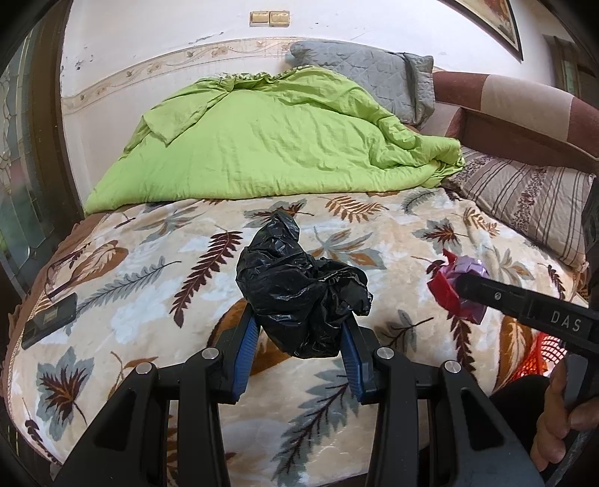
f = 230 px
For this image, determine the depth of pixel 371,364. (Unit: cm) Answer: about 7.1cm
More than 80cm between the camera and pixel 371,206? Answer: no
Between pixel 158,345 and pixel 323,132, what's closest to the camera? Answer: pixel 158,345
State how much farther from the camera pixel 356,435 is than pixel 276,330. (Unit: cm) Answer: about 5.2cm
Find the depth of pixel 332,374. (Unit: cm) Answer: about 20.4cm
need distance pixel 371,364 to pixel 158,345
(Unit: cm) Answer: about 25.1cm
